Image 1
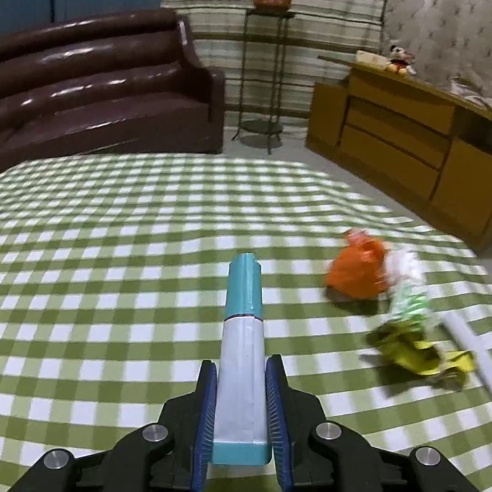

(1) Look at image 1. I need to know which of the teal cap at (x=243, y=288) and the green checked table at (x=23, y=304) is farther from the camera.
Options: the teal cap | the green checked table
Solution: the green checked table
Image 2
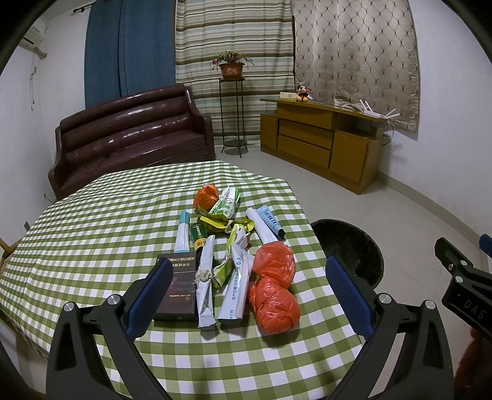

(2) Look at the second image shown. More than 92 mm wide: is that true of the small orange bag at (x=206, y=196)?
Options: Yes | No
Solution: No
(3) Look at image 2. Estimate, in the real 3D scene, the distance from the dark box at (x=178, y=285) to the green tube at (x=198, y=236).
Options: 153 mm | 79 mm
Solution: 79 mm
